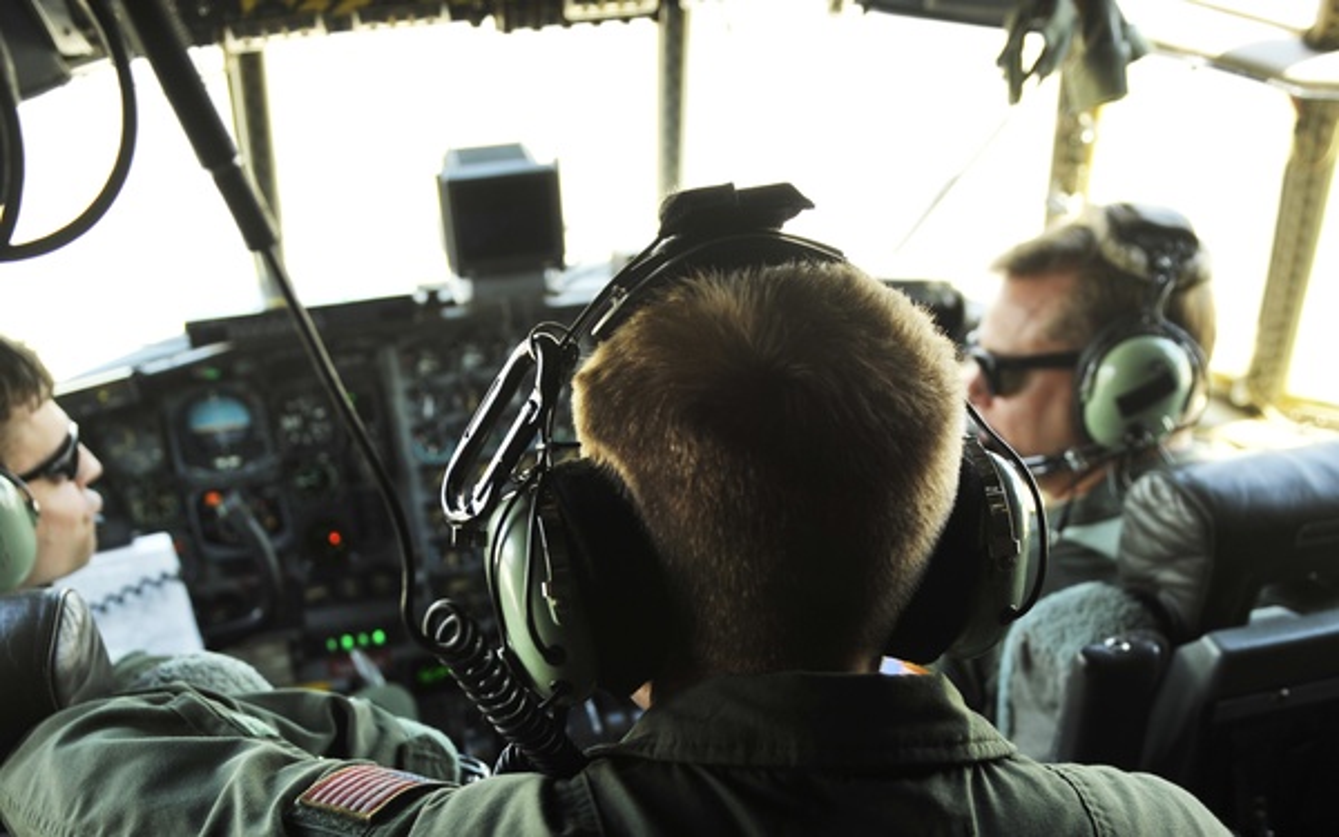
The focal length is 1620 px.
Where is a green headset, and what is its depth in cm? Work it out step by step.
Position in the image: (599, 532)
Edges: (447, 469), (1041, 523)
Apparent size = sqrt((1041 - 447)**2 + (523 - 469)**2) = 596 px
Physical size ~ 27.9 cm
Depth = focal length * physical size / apparent size = 1620 * 27.9 / 596 = 75.8 cm
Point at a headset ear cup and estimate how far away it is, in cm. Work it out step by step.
Position in the image: (576, 585)
Edges: (554, 467), (596, 686)
Apparent size = sqrt((596 - 554)**2 + (686 - 467)**2) = 223 px
Physical size ~ 10.1 cm
Depth = focal length * physical size / apparent size = 1620 * 10.1 / 223 = 73.4 cm
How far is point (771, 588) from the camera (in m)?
0.704
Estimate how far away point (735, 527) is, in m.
0.701
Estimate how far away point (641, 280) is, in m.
0.767
